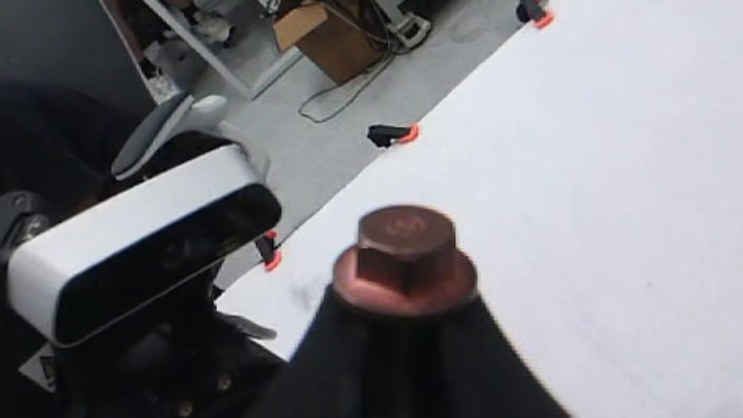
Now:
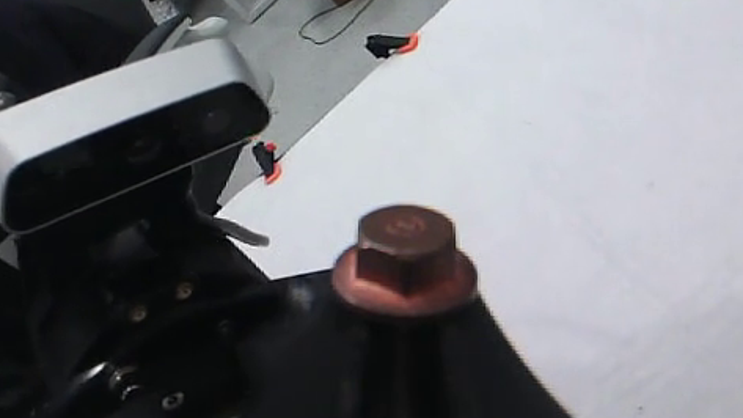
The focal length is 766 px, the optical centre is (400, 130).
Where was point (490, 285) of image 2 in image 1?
hidden
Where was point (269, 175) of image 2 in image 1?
[269, 262]
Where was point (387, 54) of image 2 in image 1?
[388, 143]
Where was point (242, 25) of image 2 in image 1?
[243, 103]
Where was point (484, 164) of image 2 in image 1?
[484, 258]
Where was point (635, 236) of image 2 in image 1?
[634, 336]
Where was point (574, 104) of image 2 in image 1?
[571, 200]
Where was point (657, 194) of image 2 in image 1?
[655, 293]
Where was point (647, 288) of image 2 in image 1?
[648, 391]
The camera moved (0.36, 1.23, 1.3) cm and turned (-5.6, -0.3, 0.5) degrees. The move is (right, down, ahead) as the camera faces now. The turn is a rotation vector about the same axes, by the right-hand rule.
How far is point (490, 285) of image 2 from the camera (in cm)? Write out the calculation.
Same point in image 1: hidden, so can't triangulate
Depth by eye ≈ 45.8 cm
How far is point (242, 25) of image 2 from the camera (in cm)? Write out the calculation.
Same point in image 1: (243, 103)
Lens distortion: small
Without the rotation = (243, 103) rotated by (5.6, 0.3, -0.5) degrees = (245, 29)
Disparity in y = 29 - 25 = 4 px, too small to triangulate
Depth by eye ≈ 306.6 cm
